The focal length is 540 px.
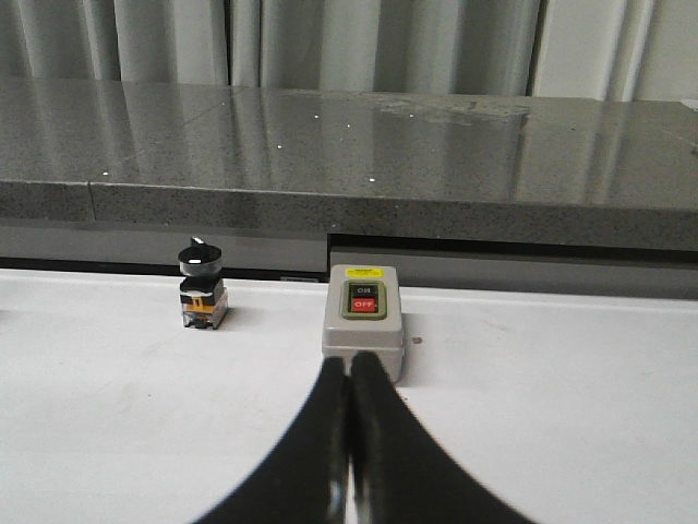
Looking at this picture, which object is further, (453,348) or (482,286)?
(482,286)

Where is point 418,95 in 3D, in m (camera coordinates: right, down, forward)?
(0.133, -0.280, 0.981)

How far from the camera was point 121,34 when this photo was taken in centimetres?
103.2

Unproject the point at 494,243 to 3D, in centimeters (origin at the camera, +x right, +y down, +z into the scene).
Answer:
(14.4, -0.5, 51.9)

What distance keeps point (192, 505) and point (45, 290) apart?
30.4 centimetres

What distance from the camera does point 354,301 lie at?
411 millimetres

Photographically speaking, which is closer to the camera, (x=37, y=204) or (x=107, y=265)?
(x=37, y=204)

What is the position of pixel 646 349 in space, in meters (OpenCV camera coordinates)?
(0.251, 0.084, 0.452)

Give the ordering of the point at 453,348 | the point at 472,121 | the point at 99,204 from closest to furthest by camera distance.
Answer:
1. the point at 453,348
2. the point at 99,204
3. the point at 472,121

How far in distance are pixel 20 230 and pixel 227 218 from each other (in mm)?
215

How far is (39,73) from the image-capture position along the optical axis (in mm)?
1069

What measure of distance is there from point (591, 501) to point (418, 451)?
295 mm

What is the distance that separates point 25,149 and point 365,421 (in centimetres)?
63.8

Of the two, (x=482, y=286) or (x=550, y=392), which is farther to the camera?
(x=482, y=286)

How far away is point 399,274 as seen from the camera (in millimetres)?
531

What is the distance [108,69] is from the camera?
1079mm

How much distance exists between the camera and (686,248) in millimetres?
489

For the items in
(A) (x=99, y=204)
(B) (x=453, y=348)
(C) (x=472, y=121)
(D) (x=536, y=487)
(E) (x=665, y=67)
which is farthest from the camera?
(E) (x=665, y=67)

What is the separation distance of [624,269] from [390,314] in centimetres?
25.8

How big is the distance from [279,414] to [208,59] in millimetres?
853

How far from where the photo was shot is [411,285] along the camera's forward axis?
0.54 m

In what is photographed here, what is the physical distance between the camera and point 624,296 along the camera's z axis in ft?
1.72

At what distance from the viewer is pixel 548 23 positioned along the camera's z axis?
36.51 inches
